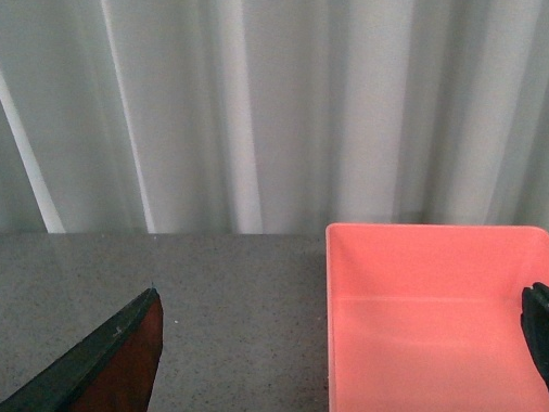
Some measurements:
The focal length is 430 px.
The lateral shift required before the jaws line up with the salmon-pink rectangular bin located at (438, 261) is 159 mm to the right.
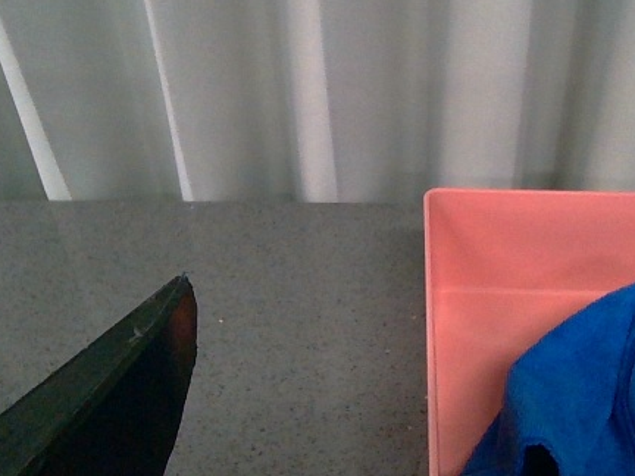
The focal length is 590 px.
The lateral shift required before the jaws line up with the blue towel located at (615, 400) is 144 mm to the right.
